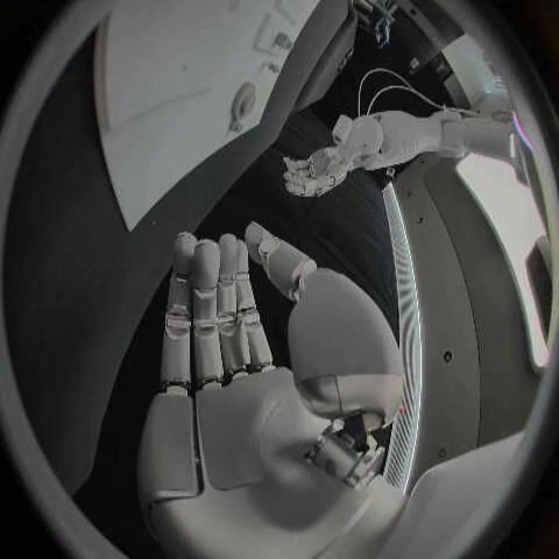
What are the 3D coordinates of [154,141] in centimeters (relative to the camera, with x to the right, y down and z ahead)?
(-13.1, -11.9, 11.3)

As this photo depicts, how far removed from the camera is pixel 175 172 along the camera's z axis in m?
0.18

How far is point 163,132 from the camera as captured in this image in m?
0.12

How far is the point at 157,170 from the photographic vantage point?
0.483 feet

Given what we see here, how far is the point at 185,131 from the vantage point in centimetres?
15.0

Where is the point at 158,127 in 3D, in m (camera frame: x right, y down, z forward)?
(-0.123, -0.128, 0.108)

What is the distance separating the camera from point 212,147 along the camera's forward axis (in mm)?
240

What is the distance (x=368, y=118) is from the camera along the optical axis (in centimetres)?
28.0

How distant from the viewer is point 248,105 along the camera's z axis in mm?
219

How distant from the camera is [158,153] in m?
0.13

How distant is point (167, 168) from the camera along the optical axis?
162 millimetres
